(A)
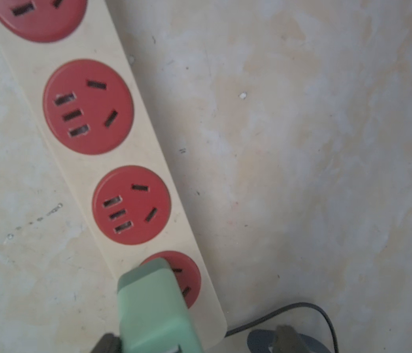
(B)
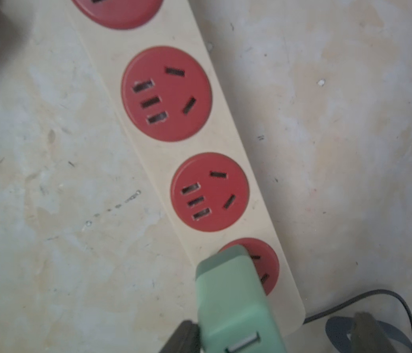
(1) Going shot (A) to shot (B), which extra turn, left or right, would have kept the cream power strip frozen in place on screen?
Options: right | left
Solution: right
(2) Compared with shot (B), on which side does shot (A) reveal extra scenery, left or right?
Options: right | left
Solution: right
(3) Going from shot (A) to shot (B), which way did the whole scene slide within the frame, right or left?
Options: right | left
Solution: right
